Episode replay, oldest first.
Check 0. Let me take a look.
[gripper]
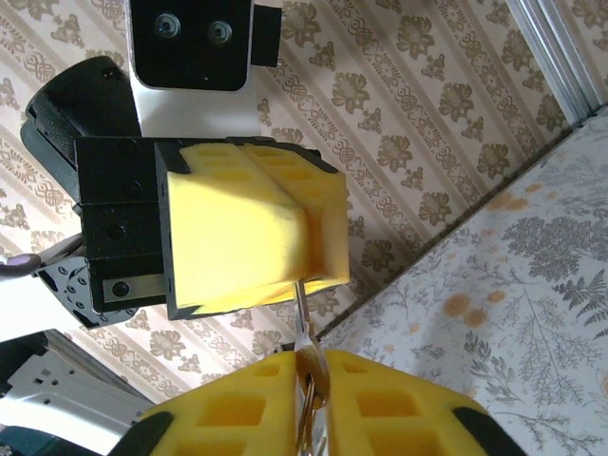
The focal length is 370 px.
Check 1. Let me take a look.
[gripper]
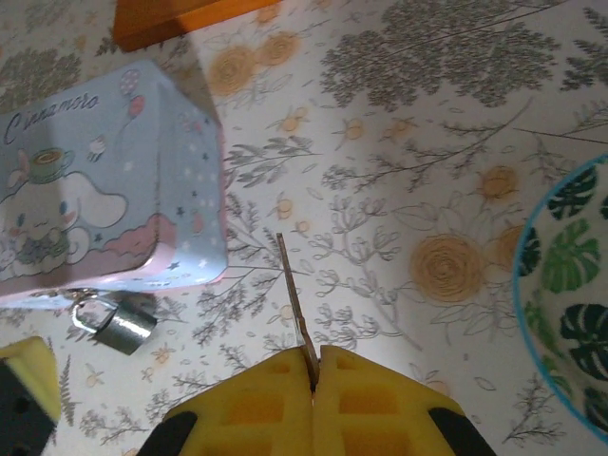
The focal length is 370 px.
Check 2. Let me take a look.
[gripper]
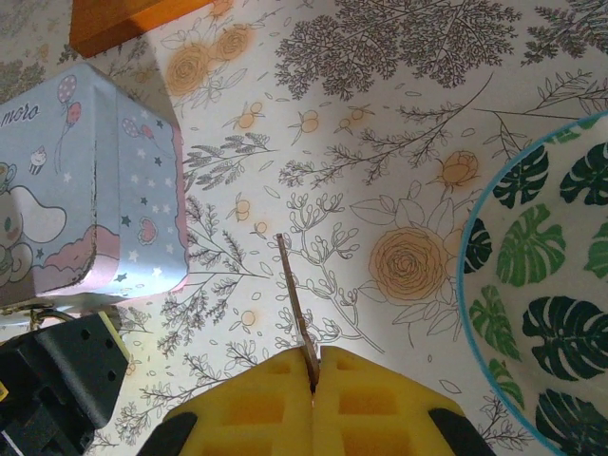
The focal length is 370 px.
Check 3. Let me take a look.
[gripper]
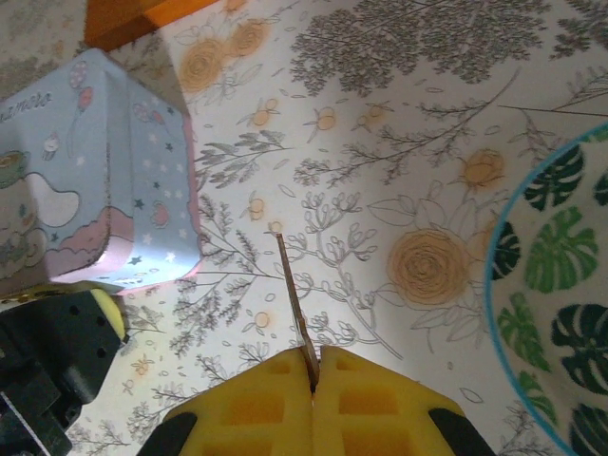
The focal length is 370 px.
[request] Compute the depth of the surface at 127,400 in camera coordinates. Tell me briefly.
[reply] That's 24.4cm.
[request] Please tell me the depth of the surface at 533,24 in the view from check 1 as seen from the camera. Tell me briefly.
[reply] Estimated at 22.2cm.
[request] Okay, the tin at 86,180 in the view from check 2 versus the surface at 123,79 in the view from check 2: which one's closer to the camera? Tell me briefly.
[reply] Looks like the tin at 86,180 in the view from check 2.
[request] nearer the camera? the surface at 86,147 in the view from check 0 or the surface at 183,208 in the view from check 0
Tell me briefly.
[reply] The surface at 183,208 in the view from check 0.
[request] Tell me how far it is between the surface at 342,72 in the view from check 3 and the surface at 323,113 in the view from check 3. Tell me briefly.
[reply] About 2.9cm apart.
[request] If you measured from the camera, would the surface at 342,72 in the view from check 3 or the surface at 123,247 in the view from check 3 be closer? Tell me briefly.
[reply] I'd say the surface at 123,247 in the view from check 3.
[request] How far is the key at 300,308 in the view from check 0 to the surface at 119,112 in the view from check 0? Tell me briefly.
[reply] Approximately 16.6cm.
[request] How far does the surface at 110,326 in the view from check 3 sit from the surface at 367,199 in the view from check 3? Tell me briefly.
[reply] Around 16.7cm, point to point.
